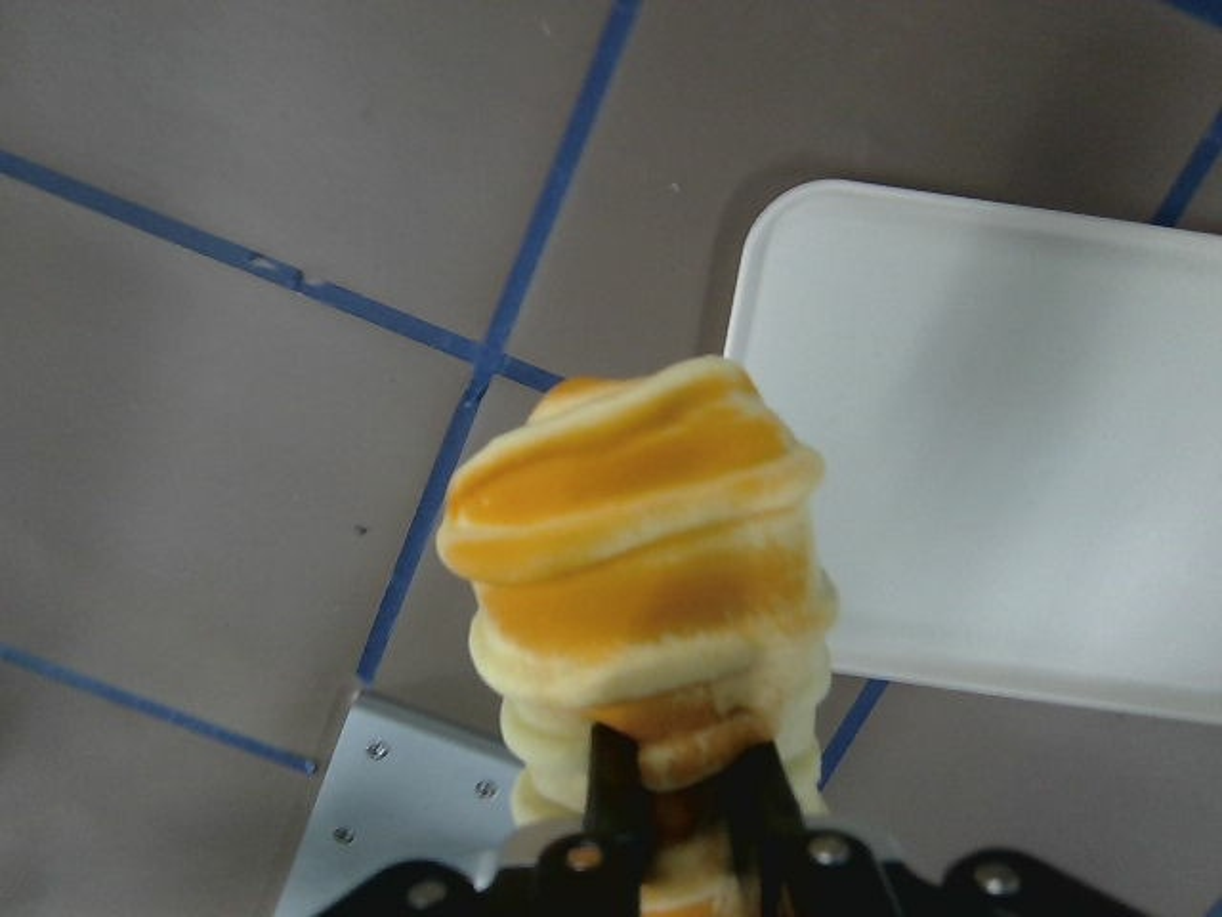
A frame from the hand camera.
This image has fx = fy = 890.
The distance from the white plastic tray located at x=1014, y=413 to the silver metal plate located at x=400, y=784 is fourteen inches.
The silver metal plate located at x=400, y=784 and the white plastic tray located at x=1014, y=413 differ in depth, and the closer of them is the white plastic tray.
